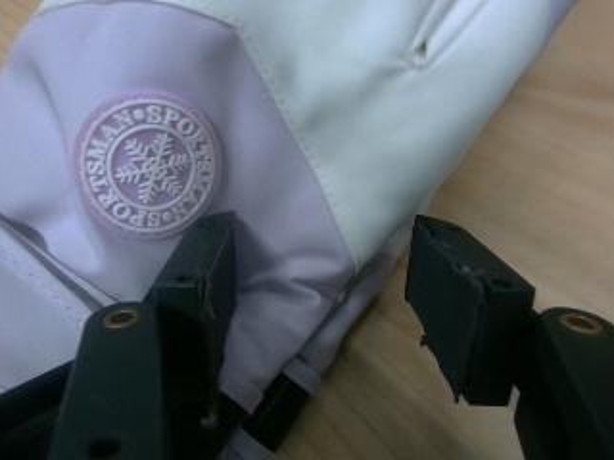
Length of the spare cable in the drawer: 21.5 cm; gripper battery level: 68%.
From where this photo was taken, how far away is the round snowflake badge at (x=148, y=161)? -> 85 millimeters.
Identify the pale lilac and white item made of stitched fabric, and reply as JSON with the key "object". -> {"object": "garment"}
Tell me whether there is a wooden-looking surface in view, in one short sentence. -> Yes, there is a wooden-looking surface in view.
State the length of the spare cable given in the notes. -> 21.5 cm
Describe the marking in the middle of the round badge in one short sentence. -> The middle of the round badge has a raised white snowflake.
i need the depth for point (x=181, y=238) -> 81 millimeters.
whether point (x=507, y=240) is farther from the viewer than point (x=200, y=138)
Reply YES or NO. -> YES.
